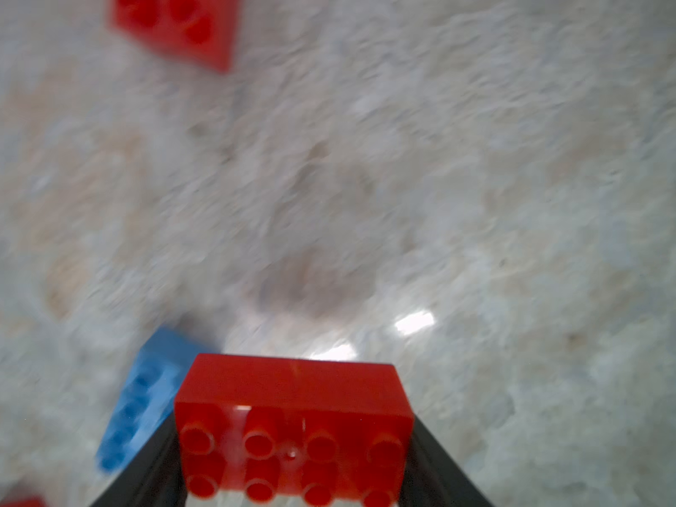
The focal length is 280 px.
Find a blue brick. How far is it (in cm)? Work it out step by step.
Position in the image: (150, 396)
Edges: (99, 467), (184, 337)
Size in pixels = sqrt((184 - 99)**2 + (467 - 337)**2) = 155 px
True size ~ 6.6 cm
Depth = focal length * true size / size in pixels = 280 * 6.6 / 155 = 11.9 cm
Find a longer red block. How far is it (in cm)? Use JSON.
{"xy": [325, 453], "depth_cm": 6.4}
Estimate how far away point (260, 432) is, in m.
0.061
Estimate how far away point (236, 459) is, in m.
0.067
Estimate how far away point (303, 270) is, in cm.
12.0
